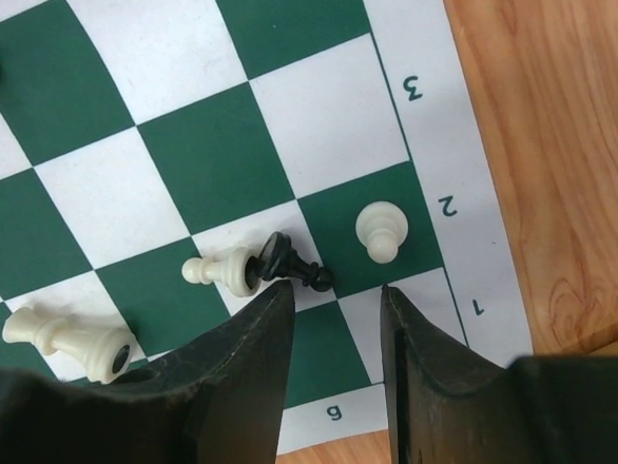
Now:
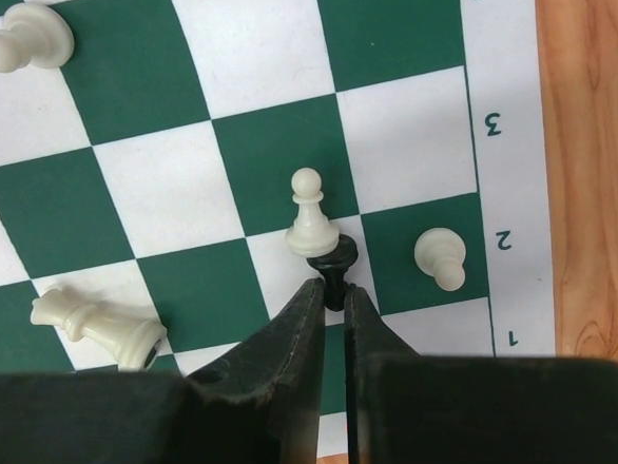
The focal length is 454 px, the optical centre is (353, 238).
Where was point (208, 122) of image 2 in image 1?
[133, 129]
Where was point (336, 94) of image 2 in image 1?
[249, 82]
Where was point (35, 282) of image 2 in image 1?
[8, 303]
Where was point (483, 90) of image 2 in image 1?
[395, 54]
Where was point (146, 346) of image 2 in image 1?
[110, 353]
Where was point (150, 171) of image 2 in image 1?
[90, 183]
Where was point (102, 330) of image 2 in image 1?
[71, 342]
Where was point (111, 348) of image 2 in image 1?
[79, 358]
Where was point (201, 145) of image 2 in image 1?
[132, 151]
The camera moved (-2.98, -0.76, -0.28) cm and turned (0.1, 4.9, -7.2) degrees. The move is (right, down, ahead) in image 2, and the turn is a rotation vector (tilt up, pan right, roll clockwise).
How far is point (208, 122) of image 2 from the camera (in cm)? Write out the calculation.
Match in image 1: (133, 129)
Lens distortion: small
Corrected for the turn = (133, 129) rotated by (-0.1, -4.9, 7.2) degrees = (100, 94)
Parallax in x = 100 - 208 = -108 px
Pixels from centre = 100 - 353 = -253 px
Depth = (focal length · move right - pixels from centre · move ahead) / parallax = (454 · (-2.98) - (-253) · (-0.28)) / (-108) = (-1352.92 - 70.84) / (-108) = -1423.76 / (-108) = 13.2 cm
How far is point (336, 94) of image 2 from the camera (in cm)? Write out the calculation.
Match in image 1: (249, 82)
Lens distortion: small
Corrected for the turn = (249, 82) rotated by (-0.1, -4.9, 7.2) degrees = (228, 65)
Parallax in x = 228 - 336 = -108 px
Pixels from centre = 228 - 353 = -125 px
Depth = (focal length · move right - pixels from centre · move ahead) / parallax = (454 · (-2.98) - (-125) · (-0.28)) / (-108) = (-1352.92 - 35) / (-108) = -1387.92 / (-108) = 12.9 cm
